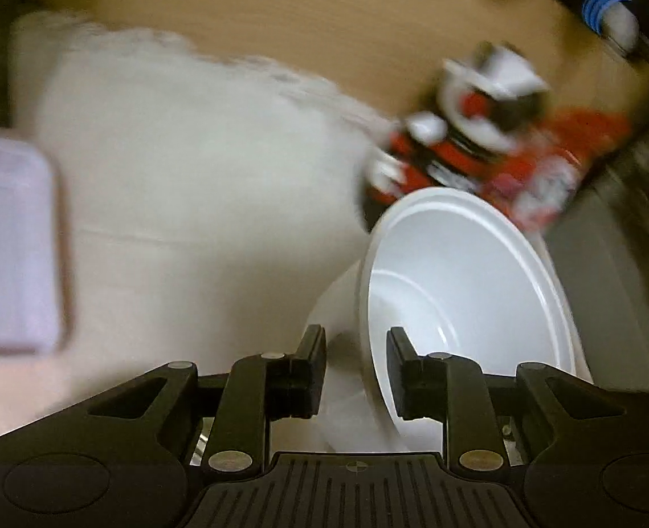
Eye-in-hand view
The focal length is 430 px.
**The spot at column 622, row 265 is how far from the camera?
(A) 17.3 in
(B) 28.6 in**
A

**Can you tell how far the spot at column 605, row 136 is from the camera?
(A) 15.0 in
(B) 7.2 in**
A

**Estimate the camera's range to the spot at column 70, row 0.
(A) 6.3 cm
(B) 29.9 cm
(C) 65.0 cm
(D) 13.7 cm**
B

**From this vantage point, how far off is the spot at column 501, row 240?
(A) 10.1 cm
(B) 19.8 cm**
B

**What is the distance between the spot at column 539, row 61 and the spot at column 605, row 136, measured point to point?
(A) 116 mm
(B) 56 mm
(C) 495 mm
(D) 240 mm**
A

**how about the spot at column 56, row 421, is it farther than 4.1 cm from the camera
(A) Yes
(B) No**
A

